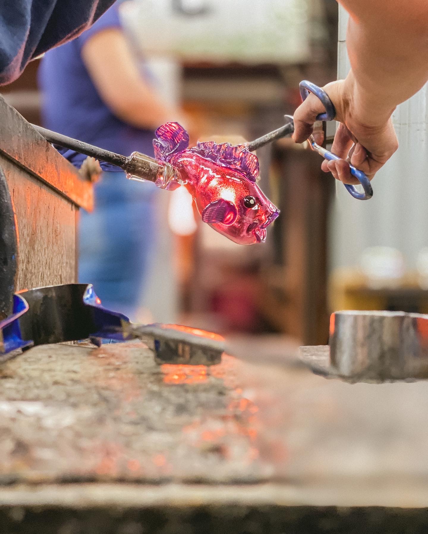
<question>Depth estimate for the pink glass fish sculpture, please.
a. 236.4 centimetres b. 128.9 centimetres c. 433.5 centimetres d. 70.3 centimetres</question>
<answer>d. 70.3 centimetres</answer>
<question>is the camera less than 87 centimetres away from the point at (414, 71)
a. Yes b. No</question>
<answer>a. Yes</answer>
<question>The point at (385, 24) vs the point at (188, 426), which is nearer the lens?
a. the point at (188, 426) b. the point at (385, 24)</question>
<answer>a. the point at (188, 426)</answer>
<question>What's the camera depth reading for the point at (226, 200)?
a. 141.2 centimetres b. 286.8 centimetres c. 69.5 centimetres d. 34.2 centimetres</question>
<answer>c. 69.5 centimetres</answer>
